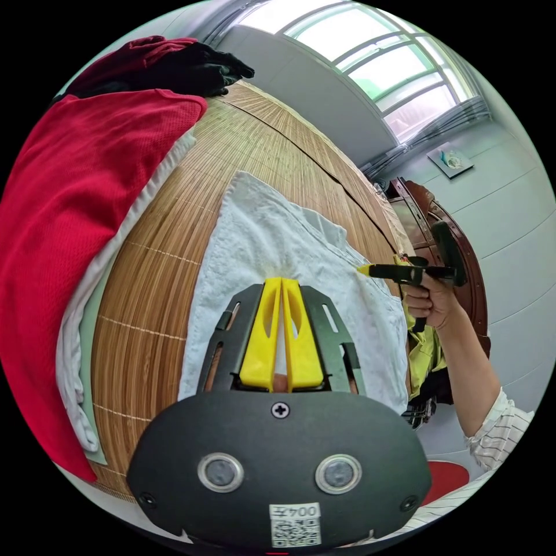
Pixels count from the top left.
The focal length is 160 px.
The distance between the lens and pixel (x=169, y=286) is 15 cm.
The distance between the lens and pixel (x=348, y=155) is 201 cm.
The distance between the lens and pixel (x=350, y=296) is 34 cm.
The distance between the lens and pixel (x=373, y=395) is 28 cm.
The distance between the lens and pixel (x=386, y=293) is 53 cm.
The distance between the lens and pixel (x=366, y=317) is 36 cm.
Taking depth into account, pixel (x=386, y=293) and pixel (x=350, y=296) are 30 cm apart.
